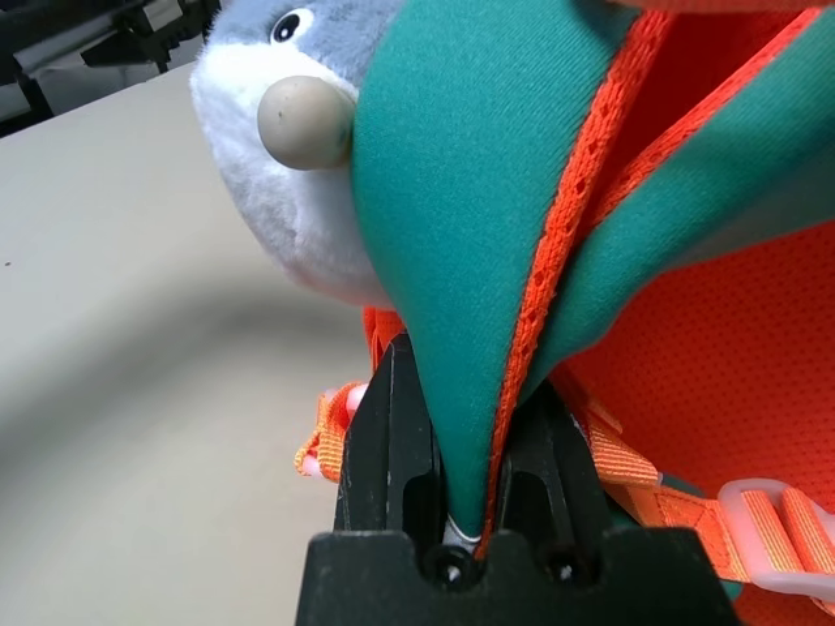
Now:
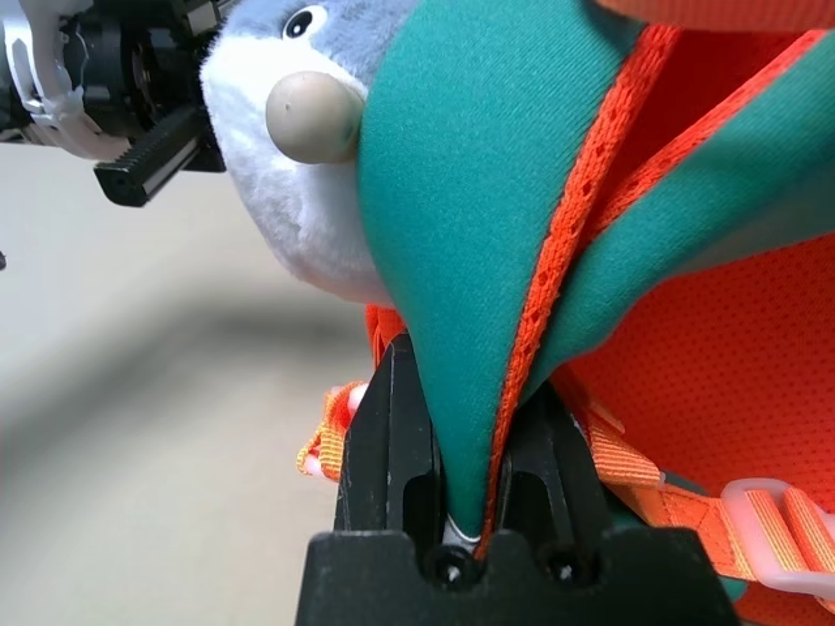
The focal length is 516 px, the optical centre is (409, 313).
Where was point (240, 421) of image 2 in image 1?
[241, 424]
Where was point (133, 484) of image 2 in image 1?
[135, 488]
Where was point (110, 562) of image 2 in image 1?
[112, 567]
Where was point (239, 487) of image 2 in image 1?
[240, 489]
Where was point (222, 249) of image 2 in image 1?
[221, 252]
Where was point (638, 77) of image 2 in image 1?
[629, 72]
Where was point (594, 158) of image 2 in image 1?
[587, 155]
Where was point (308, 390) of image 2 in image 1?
[308, 392]
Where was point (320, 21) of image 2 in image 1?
[307, 23]
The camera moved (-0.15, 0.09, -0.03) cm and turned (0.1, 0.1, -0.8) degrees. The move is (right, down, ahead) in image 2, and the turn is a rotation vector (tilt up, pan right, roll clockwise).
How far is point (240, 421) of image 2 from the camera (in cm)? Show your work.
Match in image 1: (241, 424)
Lens distortion: small
Corrected for the turn = (241, 424) rotated by (-0.1, -0.1, 0.8) degrees = (238, 423)
Shift in x = 238 − 240 = -2 px, too small to triangulate
Depth ≈ 29.8 cm
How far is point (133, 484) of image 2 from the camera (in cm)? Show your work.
Match in image 1: (135, 488)
Lens distortion: small
Corrected for the turn = (135, 488) rotated by (-0.1, -0.1, 0.8) degrees = (131, 485)
Shift in x = 131 − 133 = -2 px, too small to triangulate
Depth ≈ 27.0 cm
